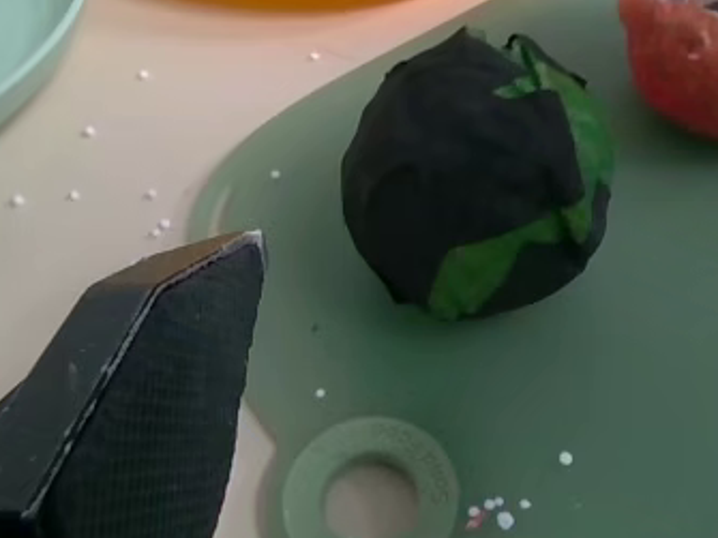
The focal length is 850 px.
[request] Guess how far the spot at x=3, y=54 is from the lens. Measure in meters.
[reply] 0.254
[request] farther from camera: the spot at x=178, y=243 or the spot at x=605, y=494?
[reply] spot at x=178, y=243
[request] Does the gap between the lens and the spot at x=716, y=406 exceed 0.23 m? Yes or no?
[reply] No.
